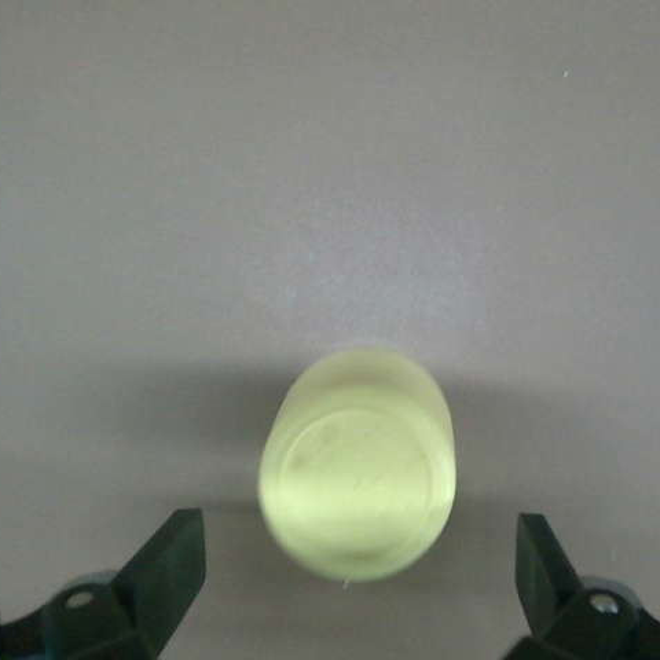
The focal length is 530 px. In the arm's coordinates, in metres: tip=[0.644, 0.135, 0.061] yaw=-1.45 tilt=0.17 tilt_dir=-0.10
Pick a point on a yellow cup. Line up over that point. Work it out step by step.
Yellow cup: pixel (359, 454)
Going straight down, the gripper lands at: (365, 525)
Offset right in the image ~ -0.001 m
Offset up in the image ~ 0.024 m
Image right, in the arm's axes = (cos(yaw), sin(yaw)) = (cos(-1.45), sin(-1.45)) = (0.121, -0.993)
Image up, in the arm's axes = (-sin(yaw), cos(yaw)) = (0.993, 0.121)
Move = offset right * image right + offset up * image up = -0.001 * (0.121, -0.993) + 0.024 * (0.993, 0.121) = (0.024, 0.004) m
New position = tip + move = (0.644, 0.135) + (0.024, 0.004) = (0.668, 0.139) m
Length of the move = sqrt(0.024**2 + 0.004**2) = 0.024 m
Already lined up (within 0.02 m)? 0.024 >= 0.02, so no
